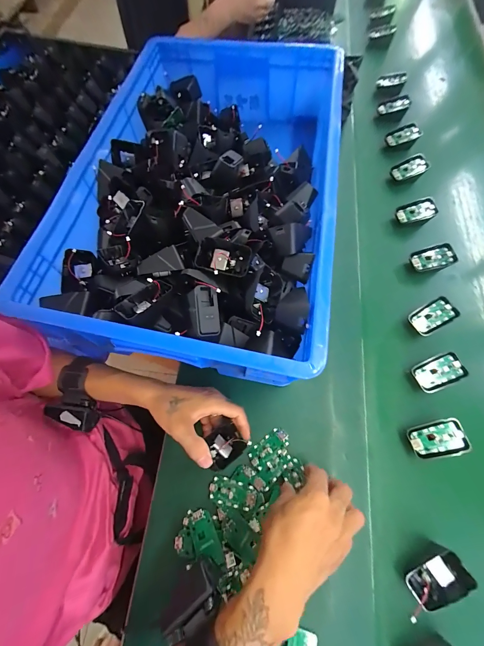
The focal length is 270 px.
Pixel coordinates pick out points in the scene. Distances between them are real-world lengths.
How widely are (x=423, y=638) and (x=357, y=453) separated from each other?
0.203m

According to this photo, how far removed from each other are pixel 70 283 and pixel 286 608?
46.4 centimetres

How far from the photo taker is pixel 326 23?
827 millimetres

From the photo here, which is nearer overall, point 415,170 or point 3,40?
point 415,170

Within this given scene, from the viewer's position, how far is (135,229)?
1.288ft

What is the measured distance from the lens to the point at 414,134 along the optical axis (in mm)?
608

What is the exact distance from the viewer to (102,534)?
15.55 inches

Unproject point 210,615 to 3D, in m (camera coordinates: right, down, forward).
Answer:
(-0.031, 0.282, 0.264)

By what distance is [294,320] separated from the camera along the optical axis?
33.6 cm

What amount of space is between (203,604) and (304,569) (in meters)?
0.105

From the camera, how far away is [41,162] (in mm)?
553

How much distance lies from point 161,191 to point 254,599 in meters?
0.546

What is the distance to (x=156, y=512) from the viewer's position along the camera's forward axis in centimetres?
46.4

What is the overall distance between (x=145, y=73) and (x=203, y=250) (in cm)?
48.2

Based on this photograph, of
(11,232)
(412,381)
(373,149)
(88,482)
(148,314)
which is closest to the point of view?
(148,314)

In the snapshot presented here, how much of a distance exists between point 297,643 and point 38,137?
3.199 feet

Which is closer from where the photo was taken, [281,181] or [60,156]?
[281,181]

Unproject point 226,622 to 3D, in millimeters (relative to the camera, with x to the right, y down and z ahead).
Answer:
(-14, 267, 244)

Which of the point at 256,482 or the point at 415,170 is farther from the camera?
the point at 415,170

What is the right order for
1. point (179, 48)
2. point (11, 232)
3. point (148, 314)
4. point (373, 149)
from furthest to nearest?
point (373, 149) → point (179, 48) → point (11, 232) → point (148, 314)

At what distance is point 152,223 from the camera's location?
1.299 ft

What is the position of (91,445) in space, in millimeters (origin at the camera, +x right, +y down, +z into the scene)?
(-239, 193, 422)

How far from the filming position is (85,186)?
0.412 metres
